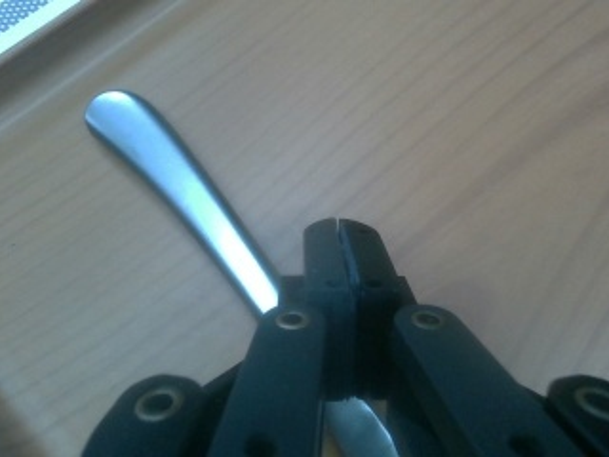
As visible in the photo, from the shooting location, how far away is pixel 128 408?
53mm

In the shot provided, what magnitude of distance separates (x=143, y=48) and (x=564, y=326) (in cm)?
15.1

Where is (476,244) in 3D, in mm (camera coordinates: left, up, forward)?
(-49, -5, 119)

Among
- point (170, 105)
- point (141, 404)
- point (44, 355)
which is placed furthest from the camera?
point (170, 105)

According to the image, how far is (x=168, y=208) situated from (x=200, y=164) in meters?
0.02

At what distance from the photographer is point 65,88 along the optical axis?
0.13 m

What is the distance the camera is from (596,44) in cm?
14.1

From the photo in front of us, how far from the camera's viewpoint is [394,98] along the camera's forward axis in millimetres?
131

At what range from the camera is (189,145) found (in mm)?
123

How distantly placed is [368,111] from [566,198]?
2.56 inches

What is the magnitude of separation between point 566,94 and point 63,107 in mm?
159

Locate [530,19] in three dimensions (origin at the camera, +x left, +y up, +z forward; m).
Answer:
(-0.077, 0.072, 0.142)

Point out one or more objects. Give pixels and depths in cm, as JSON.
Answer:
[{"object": "metal utensil handle", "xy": [179, 191], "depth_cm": 11.6}]

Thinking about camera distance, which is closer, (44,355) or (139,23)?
(44,355)

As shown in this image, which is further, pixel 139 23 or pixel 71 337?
pixel 139 23

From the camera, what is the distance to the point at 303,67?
5.22 inches

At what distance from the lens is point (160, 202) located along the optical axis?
0.12 metres

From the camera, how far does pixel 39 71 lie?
4.87 inches
